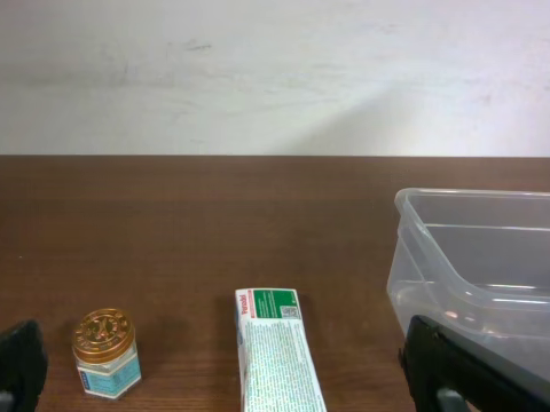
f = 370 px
left or right of the gripper, the container at (493,269)?
Answer:
Right
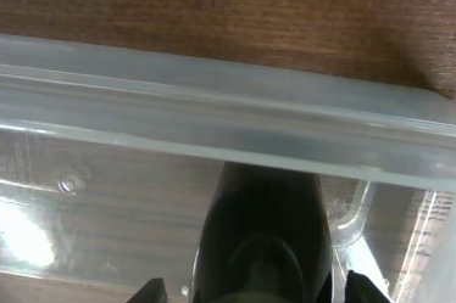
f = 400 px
left or right of the gripper, the container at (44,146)?
Answer:
Left
